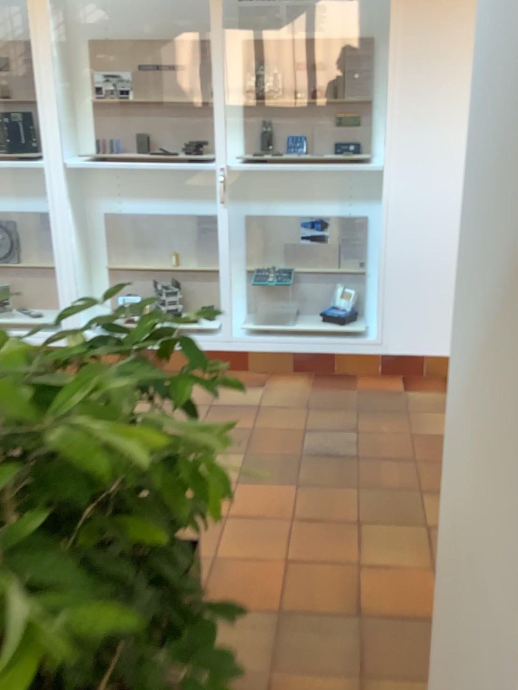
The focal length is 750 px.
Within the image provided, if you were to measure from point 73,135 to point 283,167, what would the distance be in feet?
4.07

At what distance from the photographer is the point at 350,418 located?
3624mm

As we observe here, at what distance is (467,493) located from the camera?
100 centimetres

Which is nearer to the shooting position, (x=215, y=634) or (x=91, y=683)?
(x=91, y=683)

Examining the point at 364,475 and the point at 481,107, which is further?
the point at 364,475

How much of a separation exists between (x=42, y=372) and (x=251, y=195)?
3211 millimetres

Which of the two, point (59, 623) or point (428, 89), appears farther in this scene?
point (428, 89)

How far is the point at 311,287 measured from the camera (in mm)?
4381

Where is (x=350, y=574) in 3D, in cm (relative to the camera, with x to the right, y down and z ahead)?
(30, 76, 248)

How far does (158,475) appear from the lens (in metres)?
1.08

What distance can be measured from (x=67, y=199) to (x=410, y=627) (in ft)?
10.3

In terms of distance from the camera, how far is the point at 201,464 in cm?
115

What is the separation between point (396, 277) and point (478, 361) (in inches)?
122

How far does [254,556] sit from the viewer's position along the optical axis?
8.51 feet

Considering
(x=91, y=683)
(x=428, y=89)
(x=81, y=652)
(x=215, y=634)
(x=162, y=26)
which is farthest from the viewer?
(x=162, y=26)

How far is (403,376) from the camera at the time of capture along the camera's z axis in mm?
4103

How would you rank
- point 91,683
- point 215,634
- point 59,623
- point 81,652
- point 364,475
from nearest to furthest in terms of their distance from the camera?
1. point 59,623
2. point 81,652
3. point 91,683
4. point 215,634
5. point 364,475

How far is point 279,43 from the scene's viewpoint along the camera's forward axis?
3981 millimetres

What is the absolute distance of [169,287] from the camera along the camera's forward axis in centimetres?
451

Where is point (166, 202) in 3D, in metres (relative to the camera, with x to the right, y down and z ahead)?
(-0.54, -0.83, 4.36)

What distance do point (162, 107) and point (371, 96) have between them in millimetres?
1163

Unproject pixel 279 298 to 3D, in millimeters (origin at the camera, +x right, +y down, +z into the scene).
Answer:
(123, -278, 4426)

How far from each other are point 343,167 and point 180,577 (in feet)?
9.94
